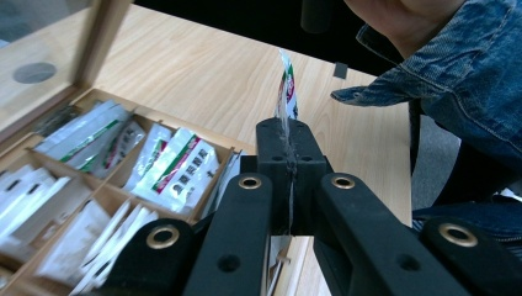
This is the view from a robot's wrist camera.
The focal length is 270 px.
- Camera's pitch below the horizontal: 50°
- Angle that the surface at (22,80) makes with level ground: 63°
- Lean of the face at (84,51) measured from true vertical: 30°
